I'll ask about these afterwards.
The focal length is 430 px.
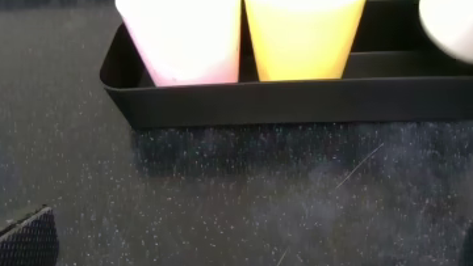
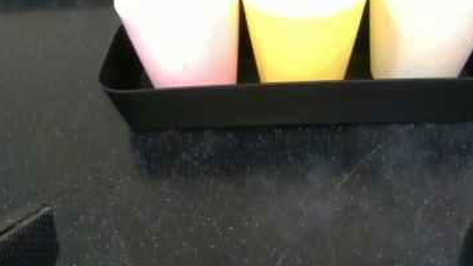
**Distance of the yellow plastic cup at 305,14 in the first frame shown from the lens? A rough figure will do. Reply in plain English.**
The scene depth at the yellow plastic cup at 305,14 in the first frame shown is 23 cm.

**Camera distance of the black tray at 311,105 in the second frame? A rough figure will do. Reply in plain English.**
From where the picture was taken, the black tray at 311,105 in the second frame is about 27 cm away.

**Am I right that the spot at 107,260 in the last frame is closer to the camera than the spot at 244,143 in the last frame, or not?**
Yes

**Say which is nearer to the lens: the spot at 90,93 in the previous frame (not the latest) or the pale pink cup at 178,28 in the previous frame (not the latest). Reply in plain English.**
Of the spot at 90,93 in the previous frame (not the latest) and the pale pink cup at 178,28 in the previous frame (not the latest), the lower depth value goes to the pale pink cup at 178,28 in the previous frame (not the latest).

